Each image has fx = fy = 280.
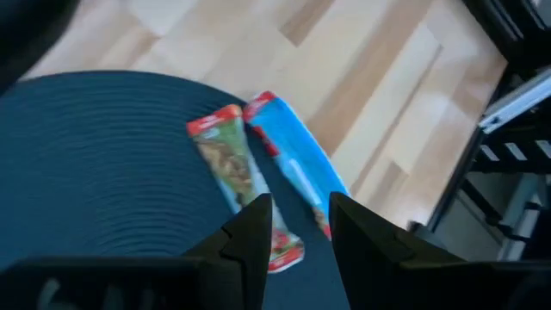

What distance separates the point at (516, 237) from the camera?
Approximately 65.2 inches.
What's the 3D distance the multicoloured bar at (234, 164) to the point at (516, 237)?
Roughly 83.2 inches.
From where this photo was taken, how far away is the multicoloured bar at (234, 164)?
8.3 inches.
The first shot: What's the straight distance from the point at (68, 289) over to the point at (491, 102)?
About 18.0 inches.
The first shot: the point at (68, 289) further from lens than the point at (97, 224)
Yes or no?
No
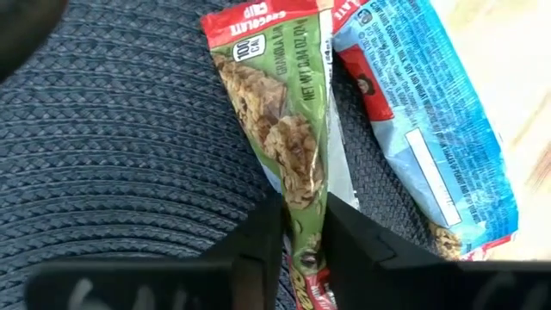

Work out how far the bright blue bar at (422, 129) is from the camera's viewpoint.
Looks like 4.2 inches.
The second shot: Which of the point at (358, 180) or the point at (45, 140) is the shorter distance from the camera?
The closer one is the point at (45, 140).
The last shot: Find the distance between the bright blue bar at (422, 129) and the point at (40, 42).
5.0 inches
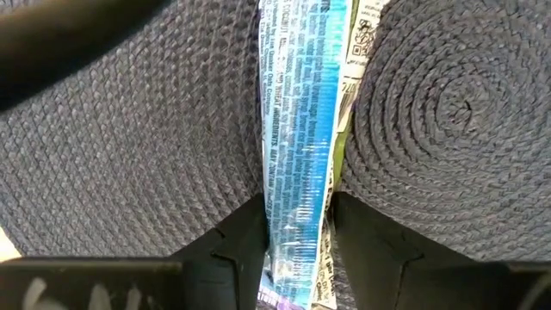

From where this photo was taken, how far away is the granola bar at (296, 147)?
Around 3.3 inches.
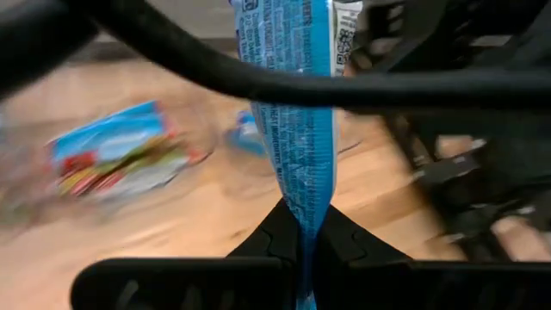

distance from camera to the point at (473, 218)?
Approximately 16.7 inches.
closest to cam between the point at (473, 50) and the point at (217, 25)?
Closer: the point at (473, 50)
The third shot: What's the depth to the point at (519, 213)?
About 4.5 inches.
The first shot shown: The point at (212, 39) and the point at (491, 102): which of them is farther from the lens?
The point at (491, 102), it's more distant.
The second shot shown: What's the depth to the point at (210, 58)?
Around 3.7 inches.
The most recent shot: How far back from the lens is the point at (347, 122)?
Roughly 19.3 inches from the viewpoint.
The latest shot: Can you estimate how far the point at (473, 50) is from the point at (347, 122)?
Roughly 13.9 inches in a straight line.
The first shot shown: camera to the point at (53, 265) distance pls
Close to 1.3 inches.
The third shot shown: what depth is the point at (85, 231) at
Around 4.9 inches.
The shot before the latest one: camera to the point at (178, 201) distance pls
4.6 inches or so.
